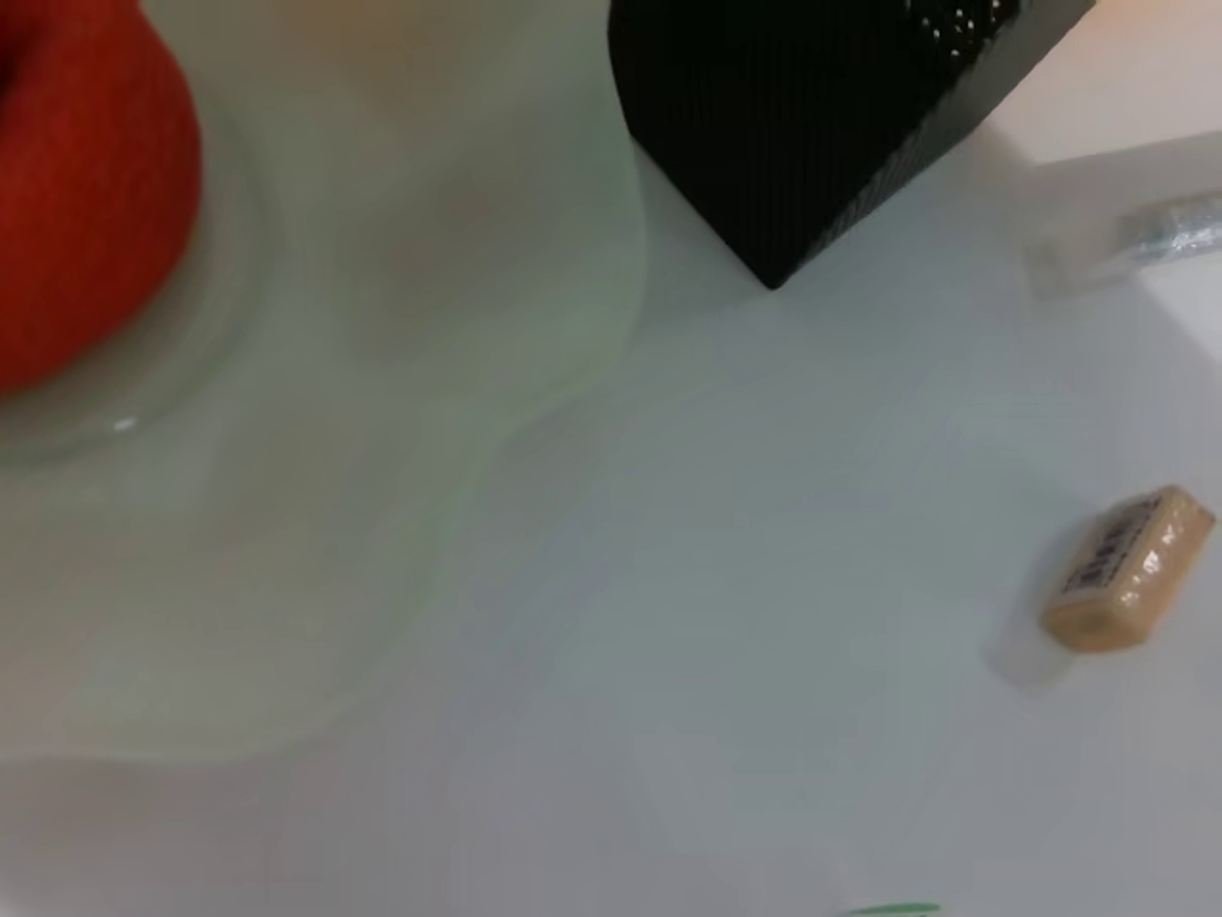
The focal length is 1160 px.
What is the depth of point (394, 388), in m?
0.22
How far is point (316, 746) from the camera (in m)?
0.20
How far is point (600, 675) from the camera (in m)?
0.22
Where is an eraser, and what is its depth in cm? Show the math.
Position in the image: (1121, 583)
Edges: (1083, 651), (1176, 487)
Apparent size = √((1176 − 1083)² + (651 − 487)²) = 189 px
Actual size ≈ 3.7 cm
Depth = focal length × actual size ÷ apparent size = 1160 × 3.7 ÷ 189 = 22.7 cm
